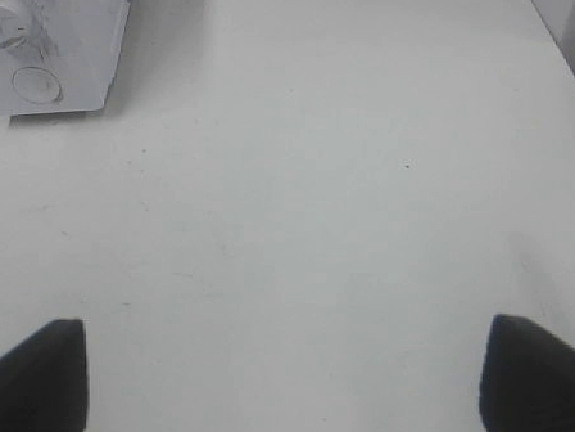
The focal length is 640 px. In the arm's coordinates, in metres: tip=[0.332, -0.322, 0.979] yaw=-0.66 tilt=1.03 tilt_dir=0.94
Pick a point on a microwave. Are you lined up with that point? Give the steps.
Microwave: at (42, 1)
Where the gripper would land if lowered vertically: below the picture
Error right in the picture ≈ -0.171 m
Error up in the picture ≈ 0.336 m
Picture right, in the arm's axes = (cos(yaw), sin(yaw)) = (cos(-0.66), sin(-0.66)) = (0.790, -0.613)
Picture up, in the arm's axes = (-sin(yaw), cos(yaw)) = (0.613, 0.790)
Move = error right * picture right + error up * picture up = -0.171 * (0.790, -0.613) + 0.336 * (0.613, 0.790) = (0.071, 0.370) m
New position = tip + move = (0.332, -0.322) + (0.071, 0.370) = (0.403, 0.048) m
Distance to move = sqrt(0.071^2 + 0.370^2) = 0.377 m
Lined up (within 0.02 m)? 0.377 >= 0.02, so no
